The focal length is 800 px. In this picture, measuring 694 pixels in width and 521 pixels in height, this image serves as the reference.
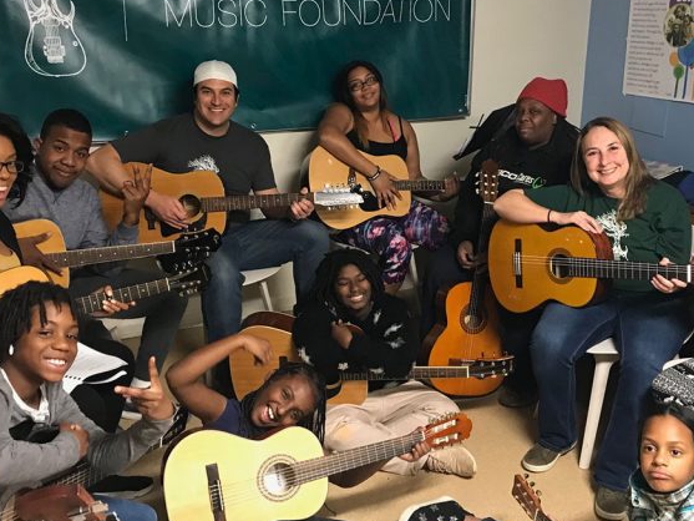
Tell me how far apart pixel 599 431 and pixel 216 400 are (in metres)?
1.45

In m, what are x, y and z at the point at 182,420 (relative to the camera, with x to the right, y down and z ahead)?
(-0.42, 0.41, 2.04)

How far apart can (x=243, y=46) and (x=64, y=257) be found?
123 cm

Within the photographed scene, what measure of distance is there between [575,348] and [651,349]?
0.76 ft

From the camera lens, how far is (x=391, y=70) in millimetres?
3650

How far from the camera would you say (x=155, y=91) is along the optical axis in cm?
329

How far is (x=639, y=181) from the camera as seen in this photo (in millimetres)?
2529

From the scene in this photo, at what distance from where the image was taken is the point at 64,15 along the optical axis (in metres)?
3.09

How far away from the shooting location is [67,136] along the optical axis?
8.93ft

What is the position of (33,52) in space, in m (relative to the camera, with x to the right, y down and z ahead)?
(-1.18, -0.78, 3.08)

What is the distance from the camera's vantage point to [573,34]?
3.95m

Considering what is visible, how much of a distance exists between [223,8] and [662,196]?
189 cm

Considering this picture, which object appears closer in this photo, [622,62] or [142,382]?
[142,382]

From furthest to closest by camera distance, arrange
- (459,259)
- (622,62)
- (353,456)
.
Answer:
1. (622,62)
2. (459,259)
3. (353,456)

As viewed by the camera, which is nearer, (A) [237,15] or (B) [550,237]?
(B) [550,237]

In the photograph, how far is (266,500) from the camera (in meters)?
1.90

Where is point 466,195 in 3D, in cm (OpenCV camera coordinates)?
(47, -26, 315)

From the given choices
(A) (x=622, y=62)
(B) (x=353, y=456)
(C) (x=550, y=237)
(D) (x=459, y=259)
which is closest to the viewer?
(B) (x=353, y=456)

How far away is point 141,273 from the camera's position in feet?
9.45

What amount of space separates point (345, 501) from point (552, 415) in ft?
2.42

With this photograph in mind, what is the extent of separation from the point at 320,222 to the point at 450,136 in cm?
96

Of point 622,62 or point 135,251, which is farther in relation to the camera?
point 622,62

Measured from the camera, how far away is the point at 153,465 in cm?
263
